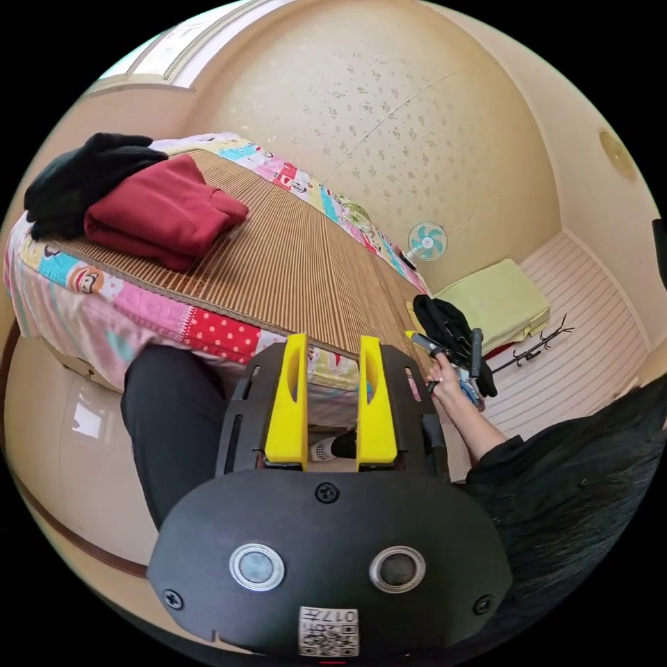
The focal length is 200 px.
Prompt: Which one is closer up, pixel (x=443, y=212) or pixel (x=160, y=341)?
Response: pixel (x=160, y=341)

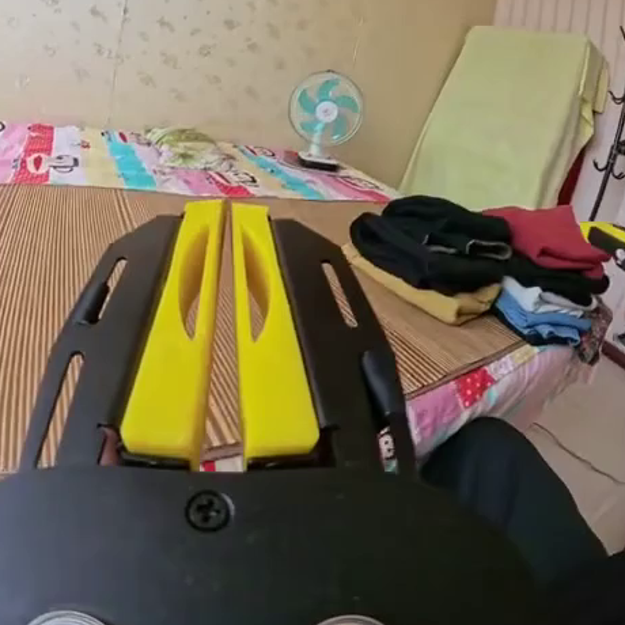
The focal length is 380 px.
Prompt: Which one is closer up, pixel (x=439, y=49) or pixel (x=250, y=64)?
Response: pixel (x=250, y=64)

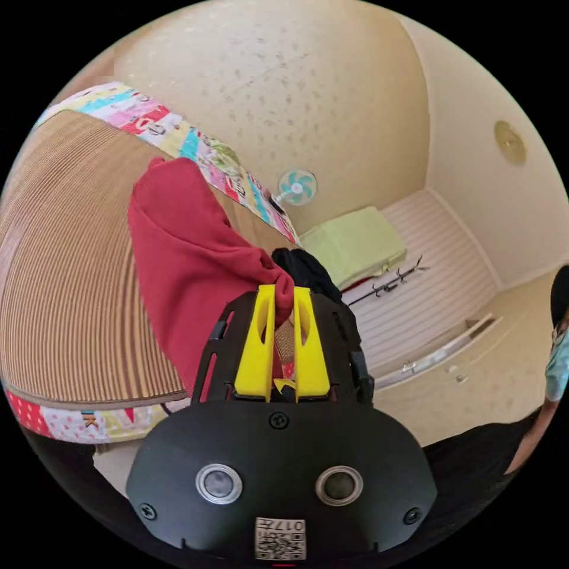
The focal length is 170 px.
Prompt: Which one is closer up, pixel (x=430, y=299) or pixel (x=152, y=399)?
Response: pixel (x=152, y=399)

